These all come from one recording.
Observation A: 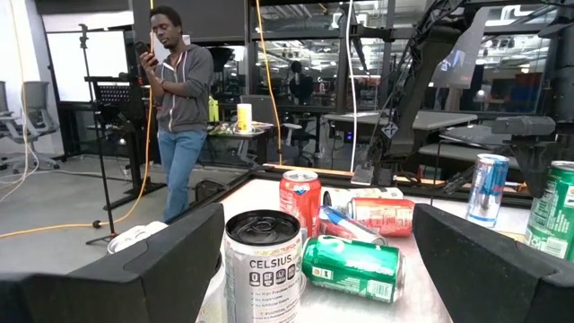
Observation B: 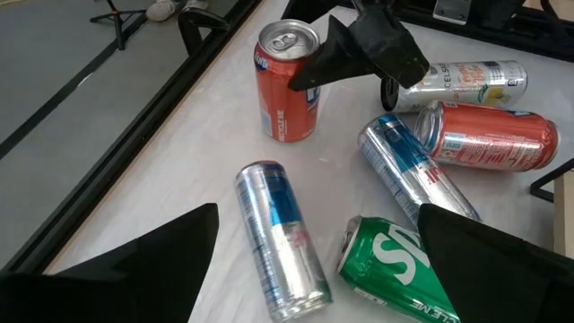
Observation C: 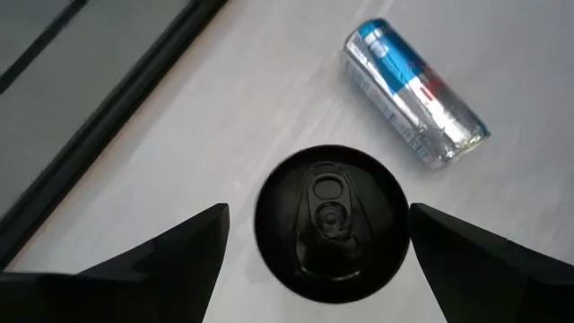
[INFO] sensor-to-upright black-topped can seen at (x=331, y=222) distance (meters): 0.10
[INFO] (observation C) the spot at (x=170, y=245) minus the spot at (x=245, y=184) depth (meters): -0.20
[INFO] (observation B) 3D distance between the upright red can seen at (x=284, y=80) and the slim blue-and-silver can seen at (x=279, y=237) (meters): 0.13
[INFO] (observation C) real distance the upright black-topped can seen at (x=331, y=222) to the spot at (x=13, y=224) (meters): 0.30
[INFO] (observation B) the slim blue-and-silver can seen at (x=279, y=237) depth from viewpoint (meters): 0.24
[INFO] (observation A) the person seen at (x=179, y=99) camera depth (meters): 1.82
